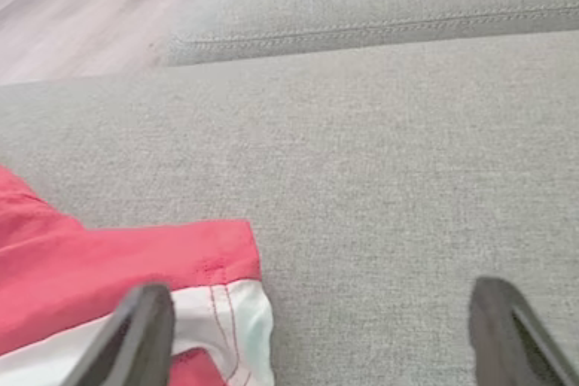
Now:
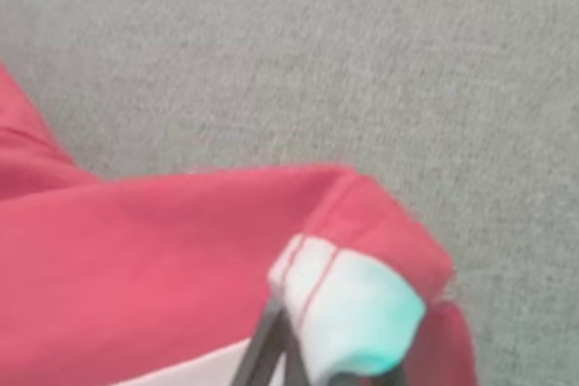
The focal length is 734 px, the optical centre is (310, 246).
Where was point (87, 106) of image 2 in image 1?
[53, 202]
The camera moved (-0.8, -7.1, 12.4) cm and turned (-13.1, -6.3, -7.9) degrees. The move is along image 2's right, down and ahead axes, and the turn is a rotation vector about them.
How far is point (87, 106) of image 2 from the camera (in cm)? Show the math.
Match in image 1: (53, 202)
Lens distortion: small
With the camera's turn undone = (53, 202) rotated by (13.1, 6.3, 7.9) degrees = (151, 2)
Parallax in y = 2 − 106 = -104 px
Pixels from centre = 2 − 246 = -244 px
Depth = (focal length × move down − pixels from centre × move ahead) ÷ parallax = (734 × (-7.1) − (-244) × 12.4) ÷ (-104) = (-5211.4 − (-3025.6)) ÷ (-104) = -2185.8 ÷ (-104) = 21.0 cm
